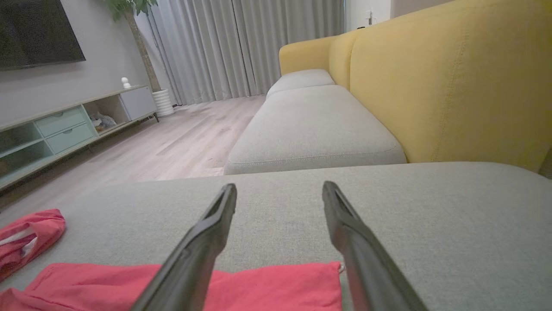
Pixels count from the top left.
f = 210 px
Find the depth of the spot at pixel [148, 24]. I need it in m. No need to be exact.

3.3m

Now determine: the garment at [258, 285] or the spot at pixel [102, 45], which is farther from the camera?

the spot at pixel [102, 45]

